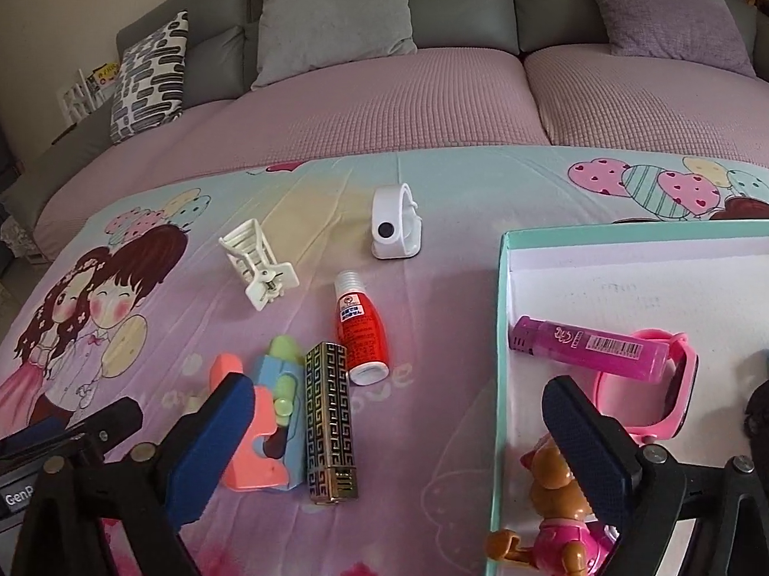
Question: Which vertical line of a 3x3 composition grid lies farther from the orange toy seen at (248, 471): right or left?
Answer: right

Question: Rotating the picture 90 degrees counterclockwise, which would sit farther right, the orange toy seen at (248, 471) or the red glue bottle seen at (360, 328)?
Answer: the orange toy

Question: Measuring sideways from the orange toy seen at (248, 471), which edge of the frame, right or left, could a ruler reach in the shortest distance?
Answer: left

